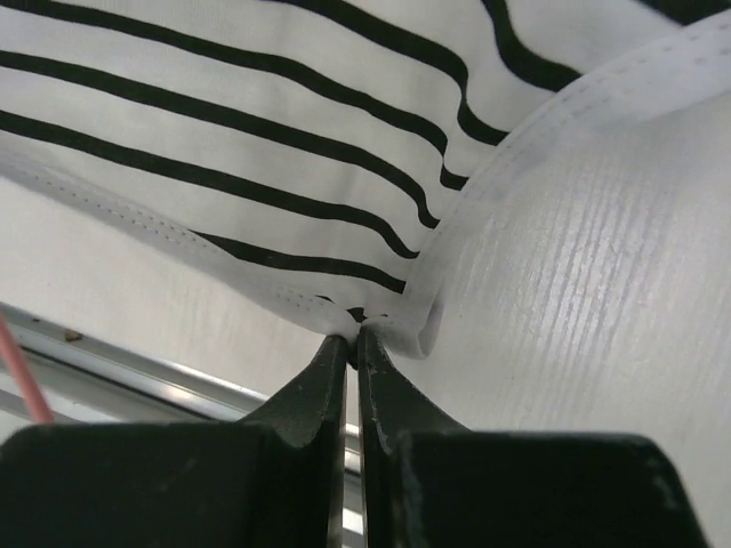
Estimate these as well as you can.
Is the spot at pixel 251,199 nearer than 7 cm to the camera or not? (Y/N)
N

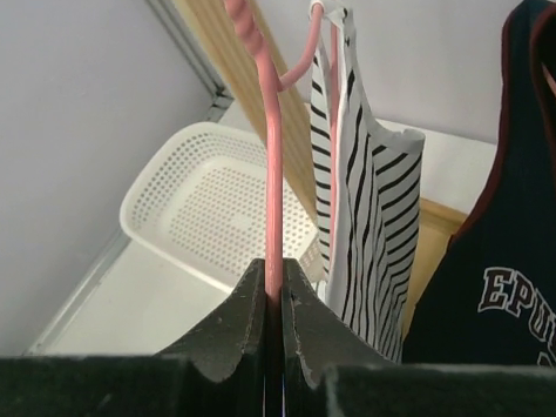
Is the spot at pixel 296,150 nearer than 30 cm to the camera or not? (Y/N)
N

